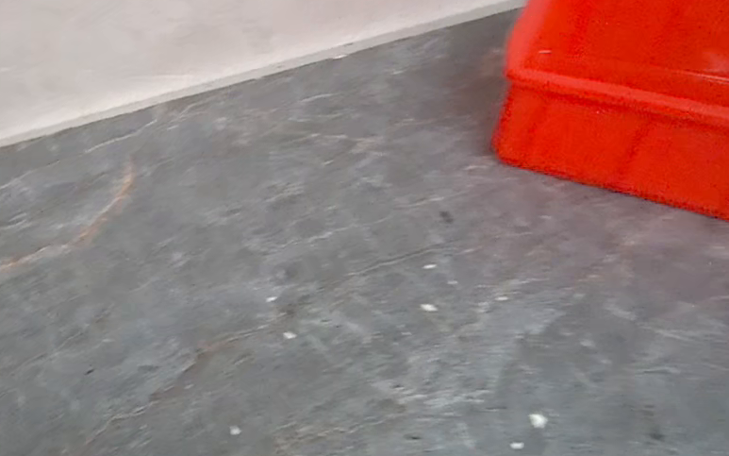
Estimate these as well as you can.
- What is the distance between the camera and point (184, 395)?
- 12.0 inches
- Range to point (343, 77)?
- 20.0 inches
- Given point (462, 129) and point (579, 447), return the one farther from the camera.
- point (462, 129)
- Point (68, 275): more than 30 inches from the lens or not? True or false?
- false
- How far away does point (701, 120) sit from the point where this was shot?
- 14.9 inches
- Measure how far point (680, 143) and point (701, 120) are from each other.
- 0.7 inches
